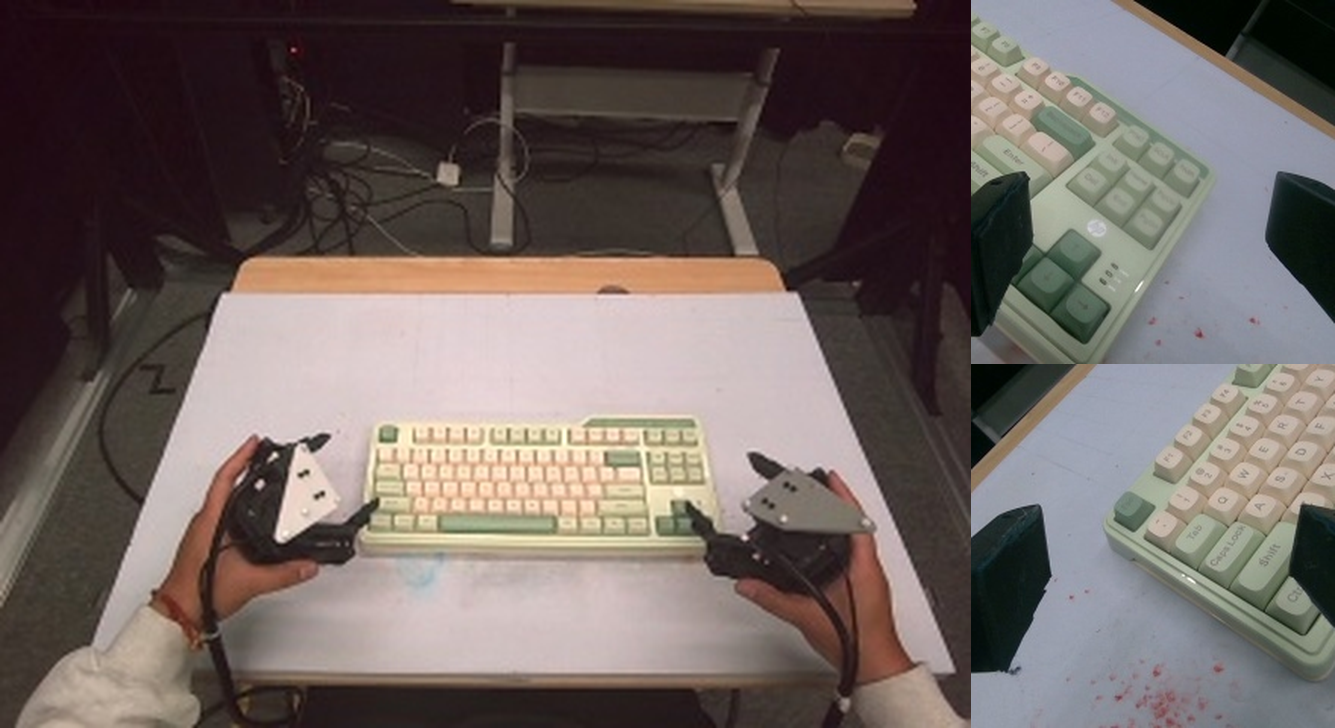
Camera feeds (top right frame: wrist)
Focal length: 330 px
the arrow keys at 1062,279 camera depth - 14 centimeters
